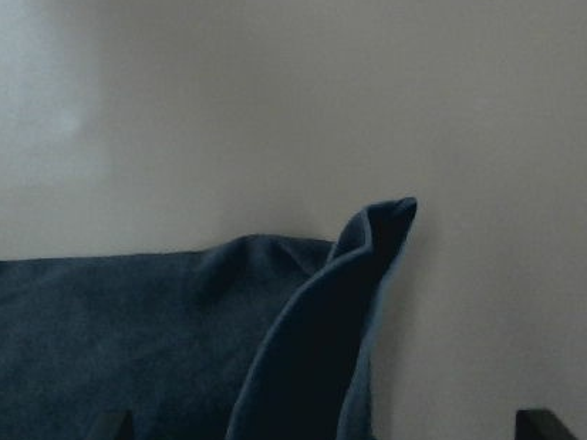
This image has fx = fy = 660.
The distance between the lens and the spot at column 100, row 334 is 0.198 metres.
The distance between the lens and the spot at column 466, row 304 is 0.216 metres.
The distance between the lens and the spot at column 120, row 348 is 0.196 metres.
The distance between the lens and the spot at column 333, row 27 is 0.295 metres.
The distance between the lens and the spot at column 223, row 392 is 0.192 metres.
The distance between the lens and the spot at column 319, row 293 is 0.207 metres.
